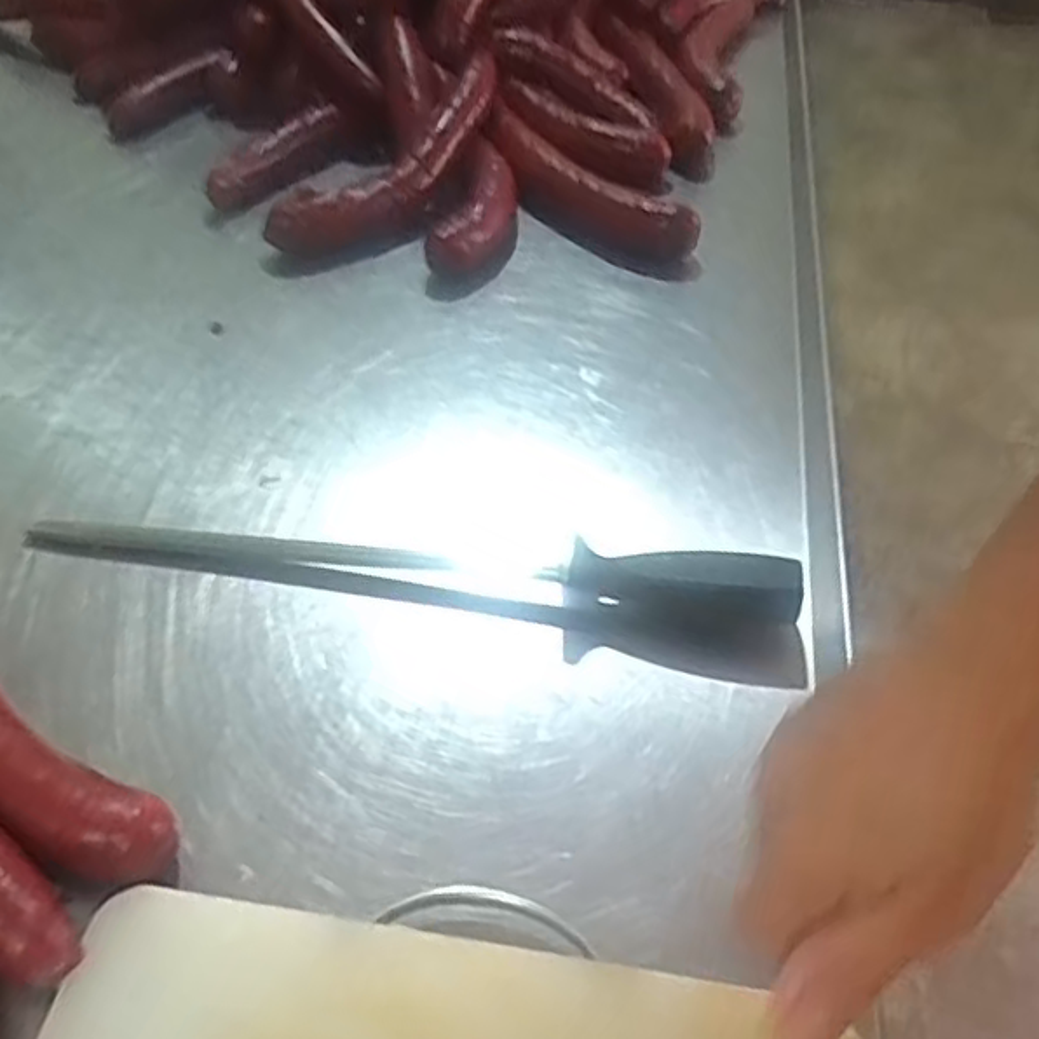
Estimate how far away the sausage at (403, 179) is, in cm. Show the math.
Edge pixels: (268, 242), (496, 67)
Actual size: about 22.5 cm
Apparent size = sqrt((496 - 268)^2 + (242 - 67)^2) = 287 px
Focal length: about 980 px
Distance from the camera = focal length * actual size / apparent size = 980 * 22.5 / 287 = 76.8 cm
